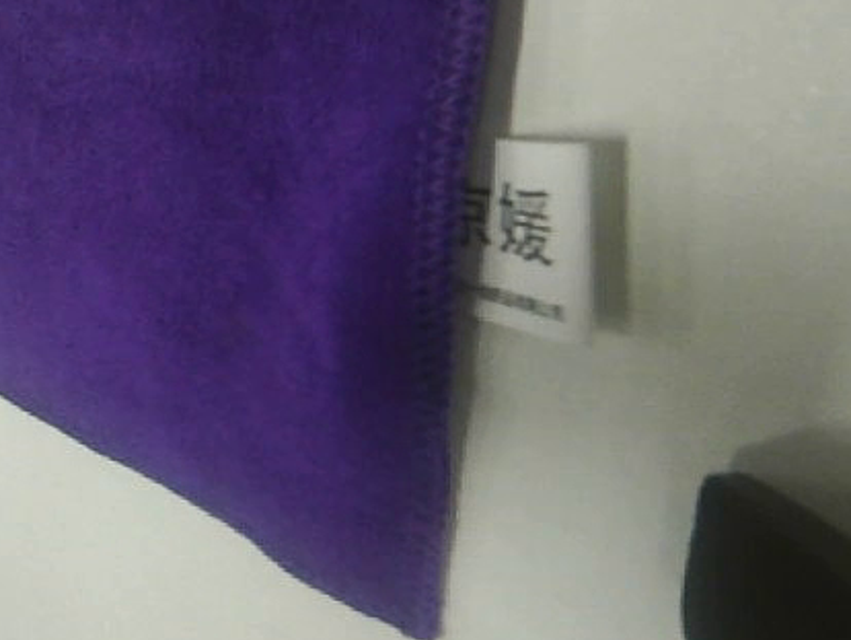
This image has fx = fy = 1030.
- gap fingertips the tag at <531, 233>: 46 millimetres
